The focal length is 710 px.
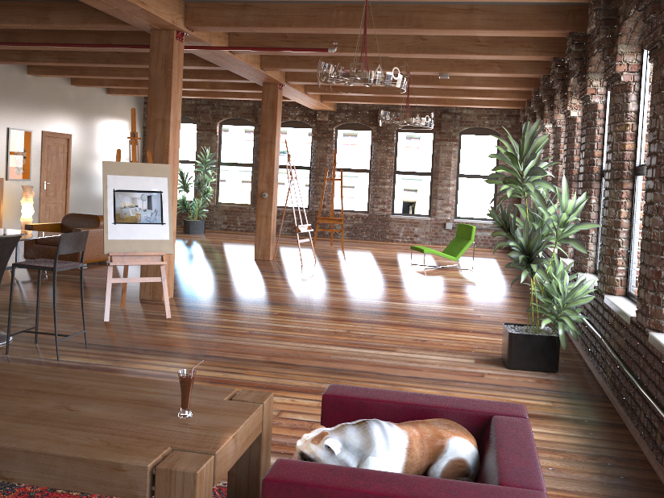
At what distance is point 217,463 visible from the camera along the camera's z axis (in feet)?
8.32

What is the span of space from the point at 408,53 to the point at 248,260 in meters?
5.03

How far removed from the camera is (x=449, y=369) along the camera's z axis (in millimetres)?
5908

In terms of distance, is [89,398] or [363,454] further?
[89,398]

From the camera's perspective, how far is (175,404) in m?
3.01

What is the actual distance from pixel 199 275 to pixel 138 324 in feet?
11.3

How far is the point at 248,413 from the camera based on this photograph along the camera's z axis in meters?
2.94

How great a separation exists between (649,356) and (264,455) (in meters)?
2.50

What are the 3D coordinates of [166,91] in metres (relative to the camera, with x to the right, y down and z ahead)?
(-1.87, -1.78, 7.99)

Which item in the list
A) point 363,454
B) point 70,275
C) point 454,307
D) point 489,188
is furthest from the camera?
point 489,188

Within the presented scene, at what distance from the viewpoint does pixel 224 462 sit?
8.58 ft

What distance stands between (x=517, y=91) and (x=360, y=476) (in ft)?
38.2

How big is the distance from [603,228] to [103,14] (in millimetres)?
5880

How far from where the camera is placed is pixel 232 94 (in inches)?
607

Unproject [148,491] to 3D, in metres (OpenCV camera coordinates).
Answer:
(-0.60, 0.79, 2.40)

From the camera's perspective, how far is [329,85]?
6.49m

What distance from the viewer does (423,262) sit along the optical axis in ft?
44.3

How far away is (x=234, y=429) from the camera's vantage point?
9.02 feet

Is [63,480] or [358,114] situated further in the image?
[358,114]

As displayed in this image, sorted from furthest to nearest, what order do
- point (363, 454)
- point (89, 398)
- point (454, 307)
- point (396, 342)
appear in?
point (454, 307)
point (396, 342)
point (89, 398)
point (363, 454)

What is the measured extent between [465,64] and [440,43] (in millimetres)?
1503

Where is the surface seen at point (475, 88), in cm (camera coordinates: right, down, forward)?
(240, -268, 1175)

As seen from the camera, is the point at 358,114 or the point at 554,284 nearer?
the point at 554,284
